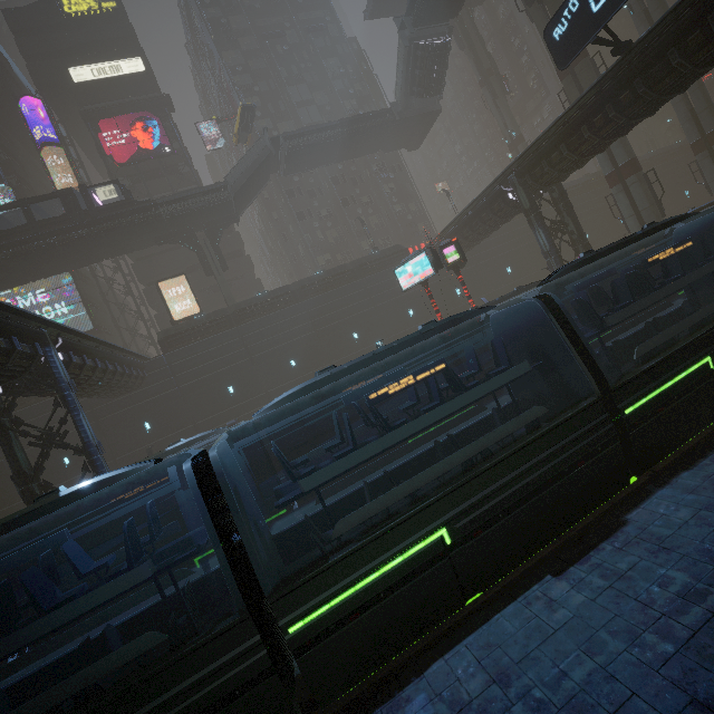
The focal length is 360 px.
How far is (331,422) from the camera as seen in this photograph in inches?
530

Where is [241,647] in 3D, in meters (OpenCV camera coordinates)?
(-1.86, 4.67, 5.74)

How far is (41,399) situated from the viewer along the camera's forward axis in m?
26.3

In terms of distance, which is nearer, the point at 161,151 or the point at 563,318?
the point at 563,318

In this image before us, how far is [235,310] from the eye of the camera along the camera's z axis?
30.6 m

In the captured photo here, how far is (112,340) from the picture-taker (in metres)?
38.5

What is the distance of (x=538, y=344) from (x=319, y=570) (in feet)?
23.4

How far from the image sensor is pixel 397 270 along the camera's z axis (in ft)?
71.3

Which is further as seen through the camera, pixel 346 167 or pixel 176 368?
pixel 346 167

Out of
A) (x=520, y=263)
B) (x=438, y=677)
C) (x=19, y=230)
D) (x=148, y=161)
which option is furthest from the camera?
(x=148, y=161)

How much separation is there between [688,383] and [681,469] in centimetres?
225

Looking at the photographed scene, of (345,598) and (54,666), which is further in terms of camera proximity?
(54,666)

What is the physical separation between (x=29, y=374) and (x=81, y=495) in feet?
39.2

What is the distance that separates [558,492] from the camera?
24.9 ft

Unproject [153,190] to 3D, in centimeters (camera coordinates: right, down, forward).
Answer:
(-2326, -1905, 4078)

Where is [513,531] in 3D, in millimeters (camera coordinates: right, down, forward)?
(3183, 3546, 7250)

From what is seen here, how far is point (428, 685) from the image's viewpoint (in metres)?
5.70

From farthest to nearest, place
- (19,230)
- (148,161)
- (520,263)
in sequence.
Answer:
(148,161), (520,263), (19,230)

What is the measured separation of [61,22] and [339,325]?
154 ft

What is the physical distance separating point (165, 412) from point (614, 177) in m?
38.6

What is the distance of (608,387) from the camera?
820 centimetres

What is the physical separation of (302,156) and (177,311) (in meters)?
21.0

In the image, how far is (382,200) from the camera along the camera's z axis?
46156 millimetres
